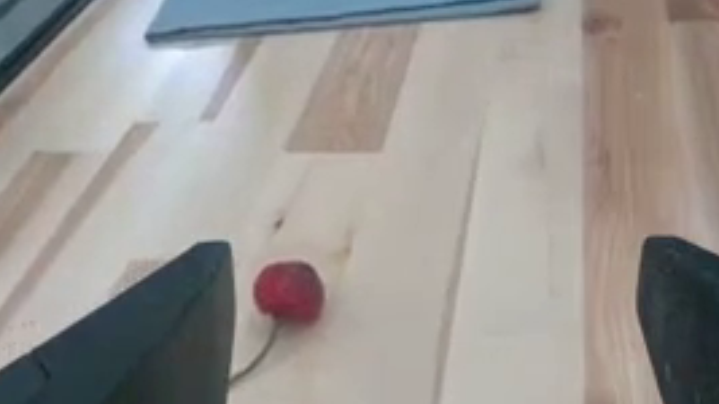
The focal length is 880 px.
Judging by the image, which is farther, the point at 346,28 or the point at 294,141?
the point at 346,28

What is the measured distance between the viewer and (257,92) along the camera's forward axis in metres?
0.443

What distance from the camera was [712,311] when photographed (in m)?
0.089

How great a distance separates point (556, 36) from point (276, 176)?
169 mm

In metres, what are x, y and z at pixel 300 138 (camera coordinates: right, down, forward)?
(-0.028, -0.030, 0.404)

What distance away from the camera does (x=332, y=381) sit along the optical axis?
0.953 ft

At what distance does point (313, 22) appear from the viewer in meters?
0.495

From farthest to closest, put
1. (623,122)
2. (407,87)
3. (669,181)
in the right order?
(407,87) → (623,122) → (669,181)

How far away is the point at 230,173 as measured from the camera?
390 mm

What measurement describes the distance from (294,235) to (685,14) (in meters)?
0.243

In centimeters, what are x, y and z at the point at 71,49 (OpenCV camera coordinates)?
(-17.3, -9.2, 51.5)

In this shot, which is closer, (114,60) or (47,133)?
(47,133)

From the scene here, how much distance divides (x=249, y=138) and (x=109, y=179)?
0.067 metres

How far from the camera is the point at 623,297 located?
0.988ft

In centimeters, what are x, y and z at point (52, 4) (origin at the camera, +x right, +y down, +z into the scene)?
(-20.6, -13.3, 57.2)

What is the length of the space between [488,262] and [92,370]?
262mm

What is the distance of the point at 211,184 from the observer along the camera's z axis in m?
0.387

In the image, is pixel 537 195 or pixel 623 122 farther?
pixel 623 122

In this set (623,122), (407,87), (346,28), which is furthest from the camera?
(346,28)

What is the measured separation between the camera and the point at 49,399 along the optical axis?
0.067m

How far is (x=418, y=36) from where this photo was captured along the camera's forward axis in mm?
466

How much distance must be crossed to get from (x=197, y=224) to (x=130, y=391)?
0.978 ft

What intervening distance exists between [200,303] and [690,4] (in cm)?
42.9
